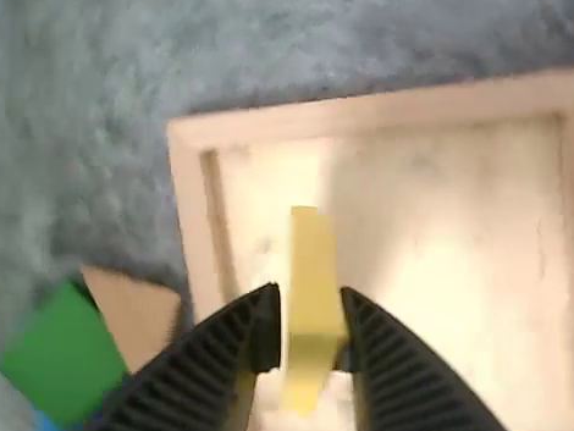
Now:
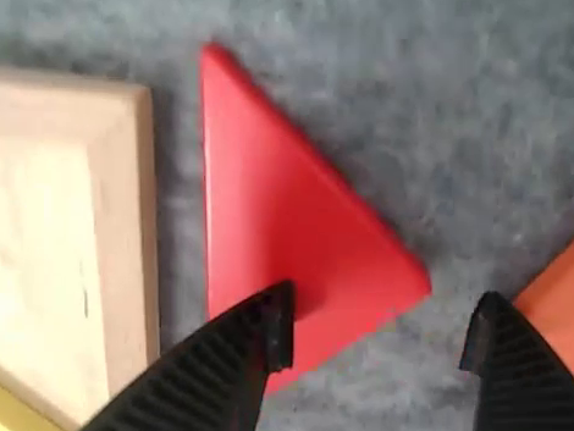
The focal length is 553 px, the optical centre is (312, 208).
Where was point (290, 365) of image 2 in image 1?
on the gripper
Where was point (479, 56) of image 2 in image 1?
out of view
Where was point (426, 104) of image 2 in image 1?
out of view
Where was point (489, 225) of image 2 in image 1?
out of view
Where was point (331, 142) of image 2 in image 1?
out of view
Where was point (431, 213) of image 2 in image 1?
out of view
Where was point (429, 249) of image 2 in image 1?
out of view
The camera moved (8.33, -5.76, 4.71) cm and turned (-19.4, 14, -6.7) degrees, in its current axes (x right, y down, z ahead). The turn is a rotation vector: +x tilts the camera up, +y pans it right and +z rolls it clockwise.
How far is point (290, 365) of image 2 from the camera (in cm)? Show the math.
In image 1: it moves with the camera, so can't triangulate
Depth by eye ≈ 11.8 cm
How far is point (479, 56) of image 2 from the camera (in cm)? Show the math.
In image 1: out of view, so can't triangulate
Depth by eye ≈ 10.1 cm
